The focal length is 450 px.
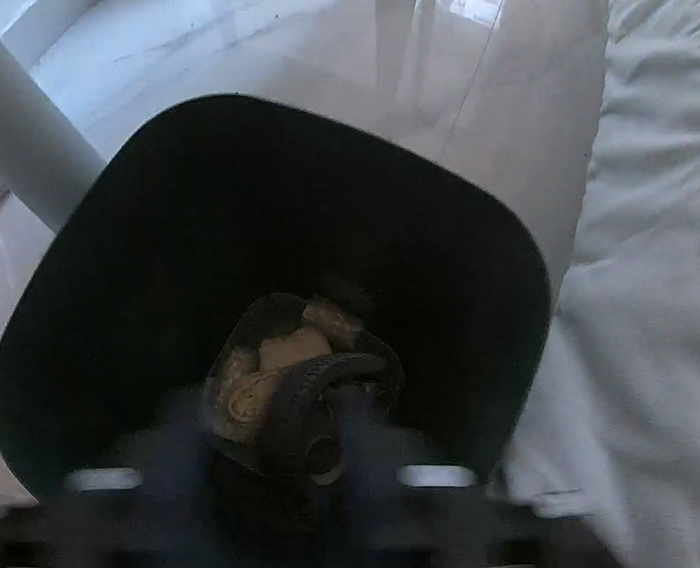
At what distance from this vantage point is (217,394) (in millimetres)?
409

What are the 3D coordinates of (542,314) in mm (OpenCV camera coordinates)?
(83, 13, 179)

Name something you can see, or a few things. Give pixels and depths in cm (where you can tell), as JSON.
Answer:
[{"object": "dark ring", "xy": [288, 410]}, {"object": "bin", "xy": [126, 260], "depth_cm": 23.2}]

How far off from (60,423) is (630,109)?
1.376ft

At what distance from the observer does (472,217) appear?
0.201 metres

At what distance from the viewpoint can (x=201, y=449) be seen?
0.090 meters

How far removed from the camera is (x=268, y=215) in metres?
0.314

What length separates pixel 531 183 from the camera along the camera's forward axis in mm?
527

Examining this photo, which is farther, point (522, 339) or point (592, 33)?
point (592, 33)

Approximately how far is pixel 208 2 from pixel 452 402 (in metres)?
0.717

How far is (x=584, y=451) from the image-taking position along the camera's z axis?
148 millimetres

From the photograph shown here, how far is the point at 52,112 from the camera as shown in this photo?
0.671 feet

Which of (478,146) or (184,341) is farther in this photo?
(478,146)

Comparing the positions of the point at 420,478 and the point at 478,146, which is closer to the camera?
the point at 420,478

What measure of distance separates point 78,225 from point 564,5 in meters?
0.886

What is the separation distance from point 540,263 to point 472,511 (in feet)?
0.447

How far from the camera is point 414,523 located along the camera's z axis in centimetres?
7.2

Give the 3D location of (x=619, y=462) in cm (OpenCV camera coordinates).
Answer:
(9.9, 6.2, 12.9)
